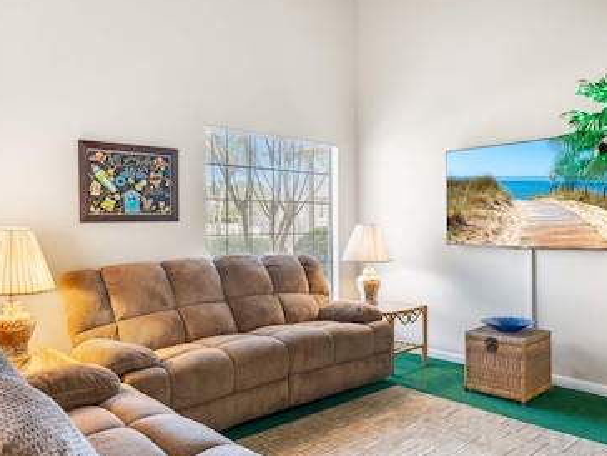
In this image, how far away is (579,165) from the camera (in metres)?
3.31

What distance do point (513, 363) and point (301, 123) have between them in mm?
2751

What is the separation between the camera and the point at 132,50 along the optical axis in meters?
3.65

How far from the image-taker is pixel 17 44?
3.21 meters

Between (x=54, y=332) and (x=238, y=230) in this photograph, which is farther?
(x=238, y=230)

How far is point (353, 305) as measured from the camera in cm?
386

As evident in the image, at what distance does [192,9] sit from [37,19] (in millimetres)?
1122

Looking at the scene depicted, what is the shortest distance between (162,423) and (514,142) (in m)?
3.23

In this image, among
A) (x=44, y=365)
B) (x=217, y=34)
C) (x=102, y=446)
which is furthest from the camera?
(x=217, y=34)

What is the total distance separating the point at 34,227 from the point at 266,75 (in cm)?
223

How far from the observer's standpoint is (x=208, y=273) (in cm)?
364

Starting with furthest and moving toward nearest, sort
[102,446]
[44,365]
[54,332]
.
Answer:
[54,332] → [44,365] → [102,446]

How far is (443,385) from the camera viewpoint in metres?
3.70

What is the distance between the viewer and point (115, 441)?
5.72ft

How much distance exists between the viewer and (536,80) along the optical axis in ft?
12.2

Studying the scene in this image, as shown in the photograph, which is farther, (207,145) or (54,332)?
(207,145)

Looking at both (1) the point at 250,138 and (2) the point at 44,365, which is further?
(1) the point at 250,138

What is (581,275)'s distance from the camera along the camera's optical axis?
3511mm

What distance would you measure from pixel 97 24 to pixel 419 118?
2.70m

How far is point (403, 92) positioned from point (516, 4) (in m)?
1.21

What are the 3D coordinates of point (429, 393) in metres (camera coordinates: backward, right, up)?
(-3.54, 0.92, -1.20)

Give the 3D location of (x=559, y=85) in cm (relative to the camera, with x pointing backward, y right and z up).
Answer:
(-360, 190, 105)

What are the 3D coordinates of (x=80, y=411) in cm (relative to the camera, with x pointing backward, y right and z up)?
(-209, -90, -75)
